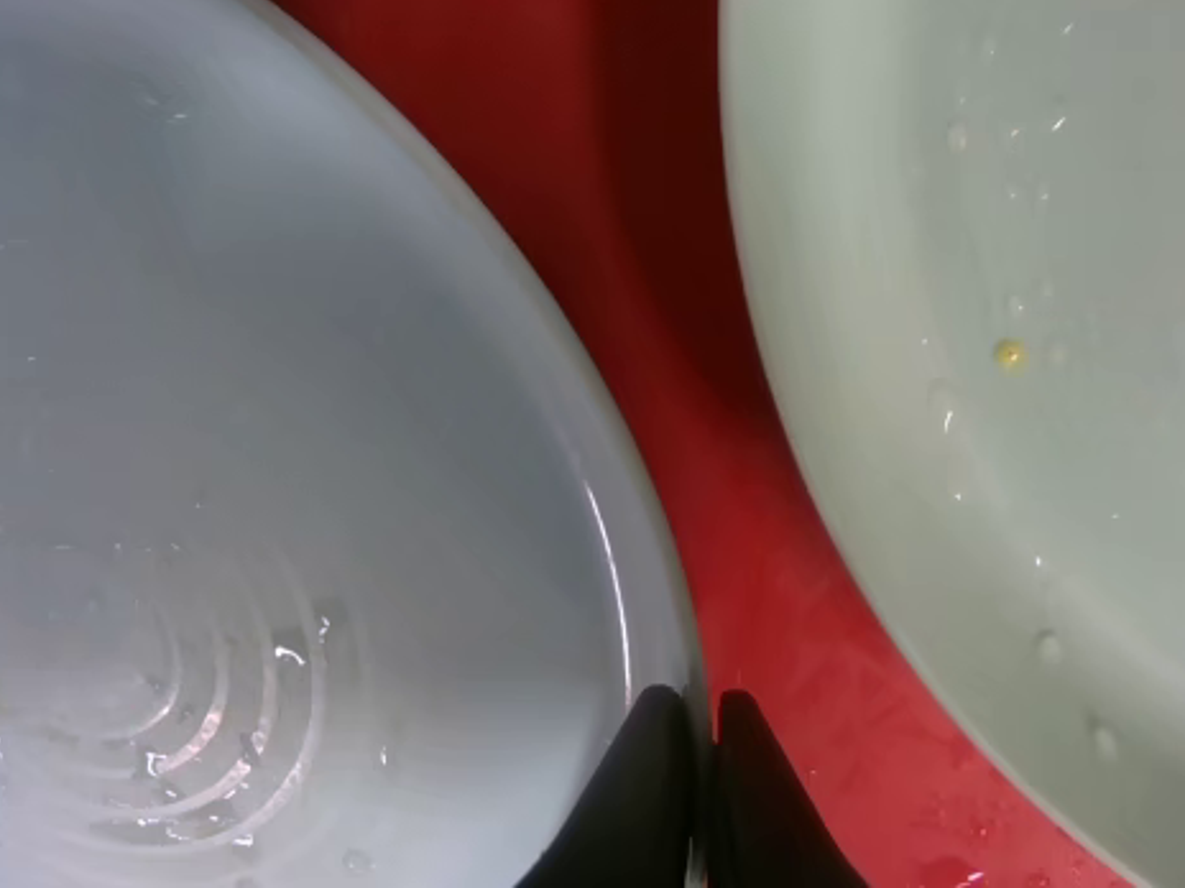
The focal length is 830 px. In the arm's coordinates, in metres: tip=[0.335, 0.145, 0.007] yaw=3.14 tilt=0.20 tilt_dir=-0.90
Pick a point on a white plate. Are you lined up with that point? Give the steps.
White plate: pixel (284, 593)
Spot straight below the gripper: (705, 673)
Error right in the image ≈ -0.058 m
Error up in the image ≈ 0.008 m
Image right, in the arm's axes = (cos(yaw), sin(yaw)) = (cos(3.14), sin(3.14)) = (-1.000, 0.002)
Image up, in the arm's axes = (-sin(yaw), cos(yaw)) = (-0.002, -1.000)
Move = error right · image right + error up · image up = -0.058 · (-1.000, 0.002) + 0.008 · (-0.002, -1.000) = (0.058, -0.008) m
Goal = tip + move = (0.335, 0.145) + (0.058, -0.008) = (0.393, 0.137) m
Distance to move = √(0.058² + (-0.008)²) = 0.059 m
Lined up (within 0.02 m)? 0.059 ≥ 0.02, so no
